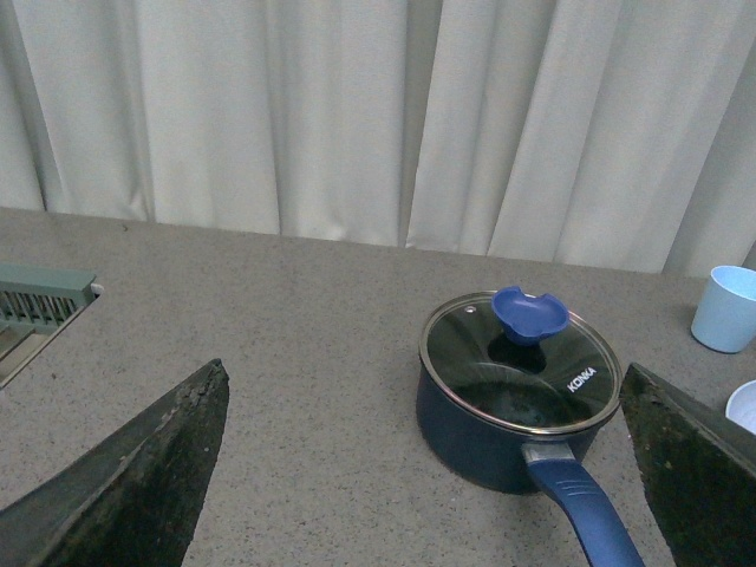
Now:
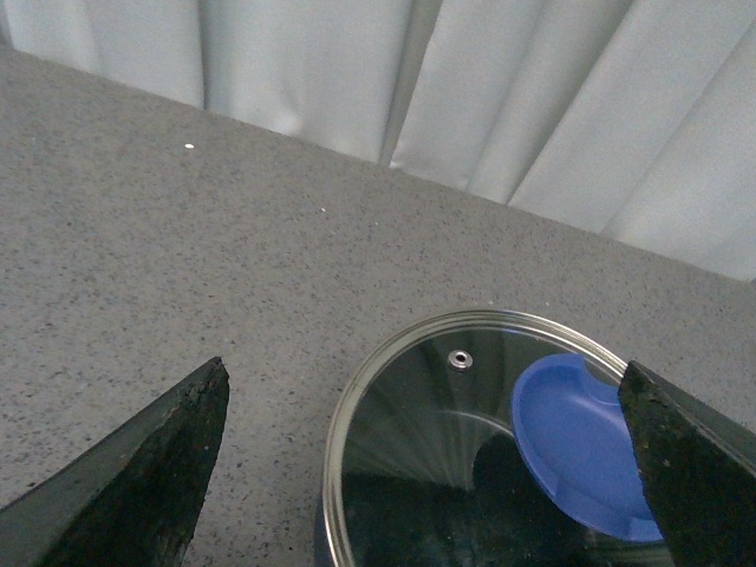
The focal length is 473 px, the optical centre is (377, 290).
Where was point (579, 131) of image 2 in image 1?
[516, 201]
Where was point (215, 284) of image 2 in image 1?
[325, 324]
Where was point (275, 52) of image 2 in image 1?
[325, 192]
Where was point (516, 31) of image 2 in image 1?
[465, 155]
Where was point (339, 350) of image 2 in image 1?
[405, 345]
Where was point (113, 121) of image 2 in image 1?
[232, 251]
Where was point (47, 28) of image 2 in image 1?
[182, 206]
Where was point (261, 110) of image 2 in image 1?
[318, 228]
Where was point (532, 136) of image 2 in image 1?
[490, 210]
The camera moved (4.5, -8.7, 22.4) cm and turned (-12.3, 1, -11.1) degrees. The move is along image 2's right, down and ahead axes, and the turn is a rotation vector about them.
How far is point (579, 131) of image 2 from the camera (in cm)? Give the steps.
Same point in image 1: (516, 201)
Lens distortion: small
With the camera's turn undone = (516, 201) rotated by (12.3, -1, 11.1) degrees = (541, 121)
Parallax in x = 541 − 579 = -38 px
Pixels from centre = 541 − 377 = 164 px
Depth = (focal length × move right − pixels from centre × move ahead) / parallax = (473 × 4.5 − 164 × 22.4) / (-38) = (2128.5 − 3673.6) / (-38) = -1545.1 / (-38) = 40.7 cm
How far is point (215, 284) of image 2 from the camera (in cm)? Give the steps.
Same point in image 1: (325, 324)
Lens distortion: small
With the camera's turn undone = (325, 324) rotated by (12.3, -1, 11.1) degrees = (320, 211)
Parallax in x = 320 − 215 = 105 px
Pixels from centre = 320 − 377 = -57 px
Depth = (focal length × move right − pixels from centre × move ahead) / parallax = (473 × 4.5 − (-57) × 22.4) / 105 = (2128.5 − (-1276.8)) / 105 = 3405.3 / 105 = 32.4 cm
